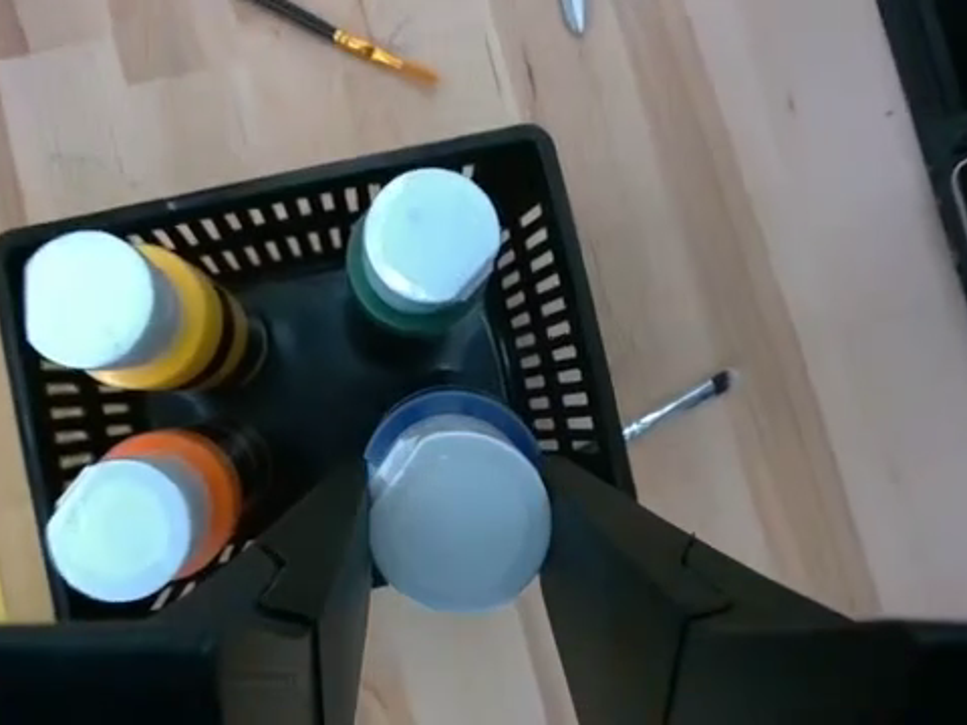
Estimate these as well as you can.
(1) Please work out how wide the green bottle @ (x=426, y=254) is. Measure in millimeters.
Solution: 28 mm
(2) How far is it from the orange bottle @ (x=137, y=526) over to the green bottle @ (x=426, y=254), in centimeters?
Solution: 7.5 cm
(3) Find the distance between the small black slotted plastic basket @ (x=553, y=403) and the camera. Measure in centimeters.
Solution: 20.0 cm
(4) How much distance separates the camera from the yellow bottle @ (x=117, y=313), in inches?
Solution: 4.9 in
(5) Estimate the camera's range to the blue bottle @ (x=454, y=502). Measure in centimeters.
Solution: 9.2 cm
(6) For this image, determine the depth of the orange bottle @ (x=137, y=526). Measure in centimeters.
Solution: 12.2 cm
